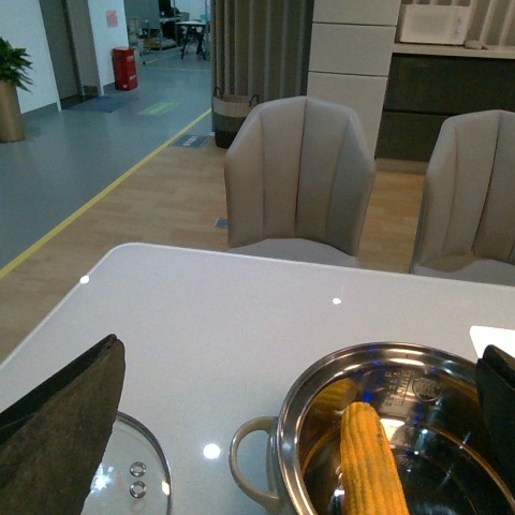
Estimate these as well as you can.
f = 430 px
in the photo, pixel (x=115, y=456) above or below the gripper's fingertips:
below
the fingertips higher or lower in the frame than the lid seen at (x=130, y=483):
higher
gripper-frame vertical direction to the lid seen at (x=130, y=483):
down
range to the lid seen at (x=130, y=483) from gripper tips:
16.2 in
